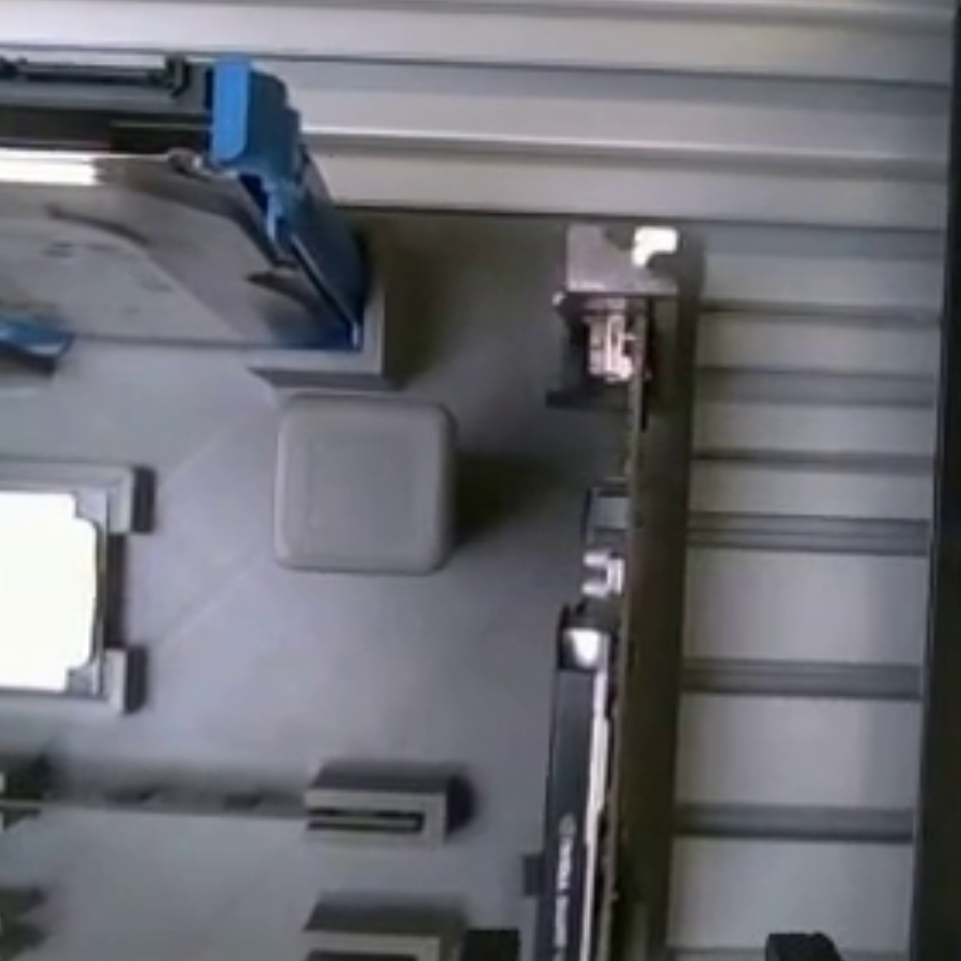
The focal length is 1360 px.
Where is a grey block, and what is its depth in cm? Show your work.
Location: (362, 465)
Endpoints: (275, 481), (450, 488)
Span in pixels = sqrt((450 - 275)^2 + (488 - 481)^2) = 175 px
True span: about 2.8 cm
Depth = focal length * true span / span in pixels = 1360 * 2.8 / 175 = 21.8 cm
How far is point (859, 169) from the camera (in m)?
0.363
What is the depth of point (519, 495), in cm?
35.8
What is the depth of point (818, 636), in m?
0.366
